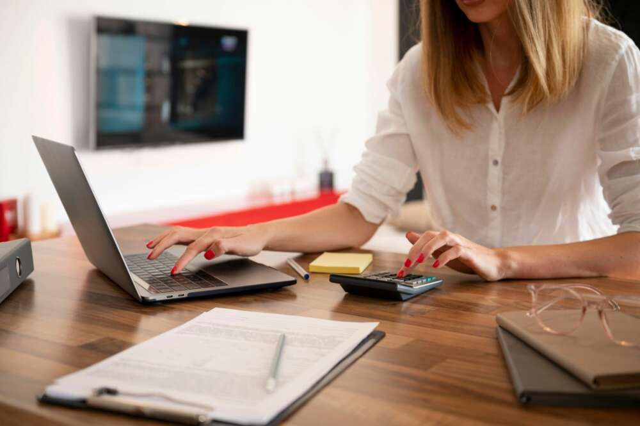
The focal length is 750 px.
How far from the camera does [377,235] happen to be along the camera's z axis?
178 inches

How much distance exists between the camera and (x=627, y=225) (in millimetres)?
1404

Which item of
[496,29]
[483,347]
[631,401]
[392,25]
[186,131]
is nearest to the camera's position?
[631,401]

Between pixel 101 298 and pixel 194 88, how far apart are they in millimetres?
3606

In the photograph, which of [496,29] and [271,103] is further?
[271,103]

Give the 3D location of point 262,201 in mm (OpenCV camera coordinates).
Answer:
(-373, -74, 4844)

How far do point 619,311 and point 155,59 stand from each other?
370 cm

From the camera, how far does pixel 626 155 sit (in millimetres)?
1406

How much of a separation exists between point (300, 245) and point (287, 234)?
0.12 ft

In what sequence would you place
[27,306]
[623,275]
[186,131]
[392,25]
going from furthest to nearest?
[392,25]
[186,131]
[623,275]
[27,306]

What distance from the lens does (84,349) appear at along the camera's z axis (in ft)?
2.97

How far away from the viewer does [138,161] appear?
14.3 ft

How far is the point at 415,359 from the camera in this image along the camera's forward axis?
856 mm

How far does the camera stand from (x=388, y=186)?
1672 millimetres

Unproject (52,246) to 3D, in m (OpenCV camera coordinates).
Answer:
(-0.57, 0.07, 1.60)

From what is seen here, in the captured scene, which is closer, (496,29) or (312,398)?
(312,398)

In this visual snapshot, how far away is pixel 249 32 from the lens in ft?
16.1

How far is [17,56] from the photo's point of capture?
3646 millimetres

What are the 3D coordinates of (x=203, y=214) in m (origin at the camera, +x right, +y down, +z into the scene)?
(-0.67, 0.01, 4.30)

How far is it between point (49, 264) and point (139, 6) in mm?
3071

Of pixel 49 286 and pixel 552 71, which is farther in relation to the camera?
pixel 552 71

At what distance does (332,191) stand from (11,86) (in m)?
2.37

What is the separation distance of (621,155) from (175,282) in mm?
854
